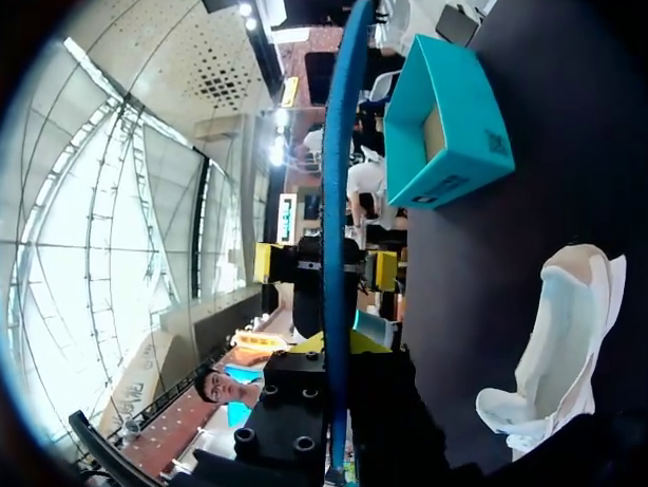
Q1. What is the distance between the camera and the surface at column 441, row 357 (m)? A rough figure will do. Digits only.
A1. 0.46

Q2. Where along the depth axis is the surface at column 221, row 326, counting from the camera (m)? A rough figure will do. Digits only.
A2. 5.43

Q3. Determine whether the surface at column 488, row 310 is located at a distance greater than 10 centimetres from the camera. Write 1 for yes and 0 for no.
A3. 1

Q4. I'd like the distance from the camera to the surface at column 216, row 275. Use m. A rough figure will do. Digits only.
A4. 5.78

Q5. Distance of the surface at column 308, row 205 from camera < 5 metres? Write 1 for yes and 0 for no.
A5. 0

